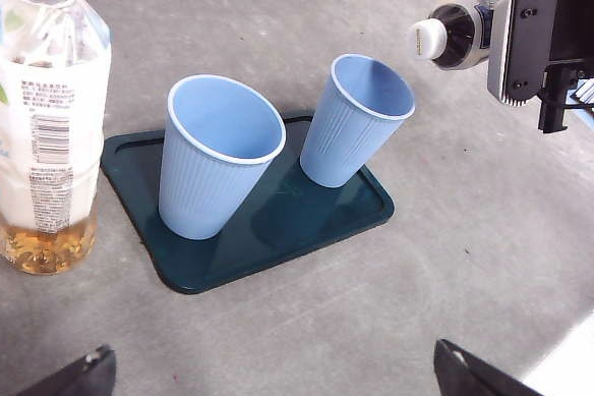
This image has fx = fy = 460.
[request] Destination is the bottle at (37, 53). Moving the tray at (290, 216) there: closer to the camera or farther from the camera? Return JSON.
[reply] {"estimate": "closer"}
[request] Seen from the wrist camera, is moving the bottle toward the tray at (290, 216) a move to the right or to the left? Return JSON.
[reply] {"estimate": "right"}
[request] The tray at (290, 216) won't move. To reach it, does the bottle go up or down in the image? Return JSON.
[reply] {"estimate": "down"}
